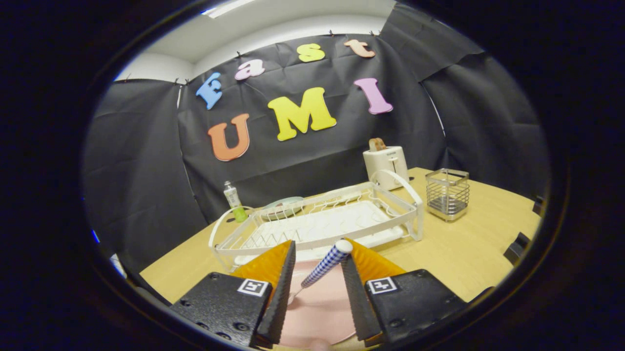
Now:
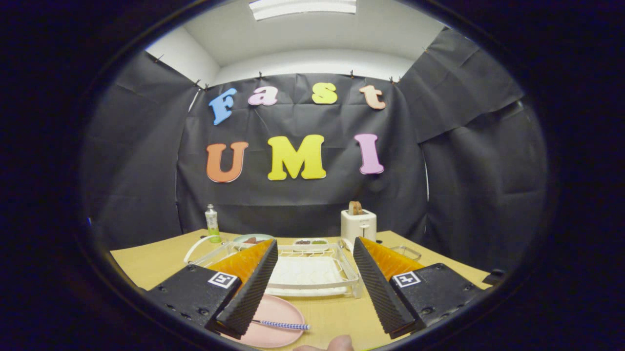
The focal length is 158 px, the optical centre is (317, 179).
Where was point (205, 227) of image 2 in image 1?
[228, 208]
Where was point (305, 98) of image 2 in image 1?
[292, 60]
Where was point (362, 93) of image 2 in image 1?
[347, 47]
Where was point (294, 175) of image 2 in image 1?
[304, 130]
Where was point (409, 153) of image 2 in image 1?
[412, 92]
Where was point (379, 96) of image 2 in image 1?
[365, 47]
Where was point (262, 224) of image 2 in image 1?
[285, 187]
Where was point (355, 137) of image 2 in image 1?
[355, 83]
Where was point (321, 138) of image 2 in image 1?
[321, 89]
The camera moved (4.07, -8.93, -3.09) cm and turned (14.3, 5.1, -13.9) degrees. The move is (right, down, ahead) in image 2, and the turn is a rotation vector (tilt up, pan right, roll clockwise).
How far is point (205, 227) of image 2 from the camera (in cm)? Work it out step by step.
In image 1: (228, 208)
Lens distortion: too large to triangulate
Depth: about 82.3 cm
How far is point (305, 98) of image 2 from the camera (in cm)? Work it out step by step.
In image 1: (292, 60)
Lens distortion: too large to triangulate
Depth: about 102.4 cm
